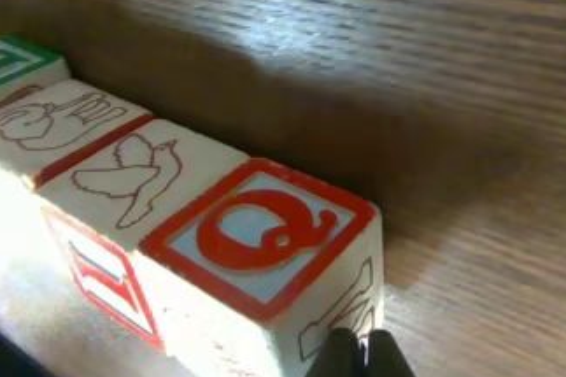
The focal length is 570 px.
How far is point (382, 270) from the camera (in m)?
0.112
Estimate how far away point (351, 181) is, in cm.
10.4
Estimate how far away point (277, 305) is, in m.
0.081
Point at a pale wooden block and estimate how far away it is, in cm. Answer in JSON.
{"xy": [260, 263], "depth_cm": 8.8}
